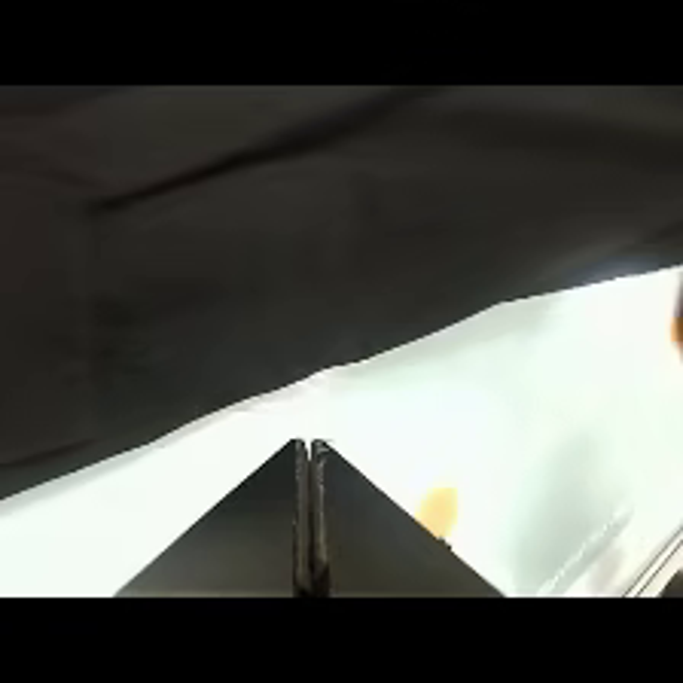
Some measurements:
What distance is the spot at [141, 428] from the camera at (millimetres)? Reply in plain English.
287 mm from the camera.

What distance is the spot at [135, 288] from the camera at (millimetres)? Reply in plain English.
279 mm from the camera.

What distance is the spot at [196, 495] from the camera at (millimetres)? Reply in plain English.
306 mm from the camera.

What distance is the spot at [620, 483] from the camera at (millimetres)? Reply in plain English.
539 mm from the camera.

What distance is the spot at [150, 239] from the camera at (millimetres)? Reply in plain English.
280 mm from the camera.

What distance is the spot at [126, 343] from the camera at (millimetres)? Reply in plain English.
279 mm from the camera.

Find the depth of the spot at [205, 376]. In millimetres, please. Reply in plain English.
Maybe 302 mm.

